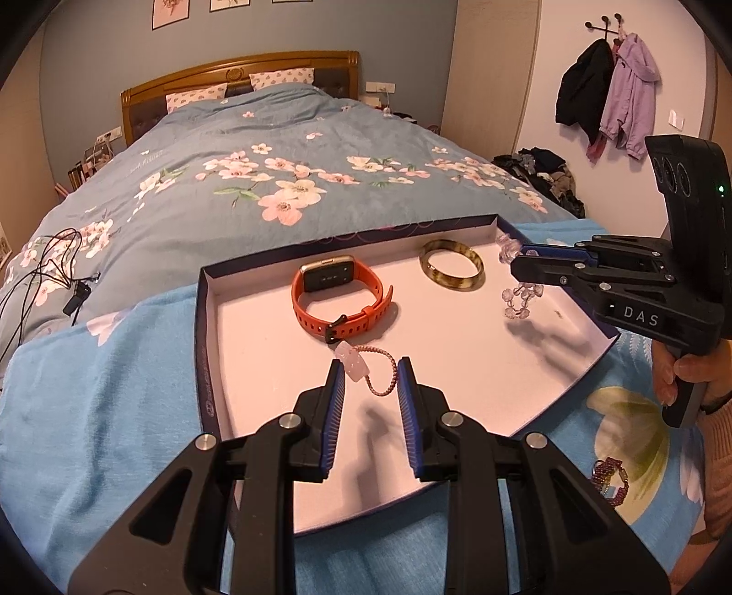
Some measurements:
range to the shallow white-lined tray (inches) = 7.0
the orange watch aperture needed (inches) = 2.6
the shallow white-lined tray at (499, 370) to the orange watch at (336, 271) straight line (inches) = 5.5
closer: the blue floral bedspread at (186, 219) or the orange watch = orange watch
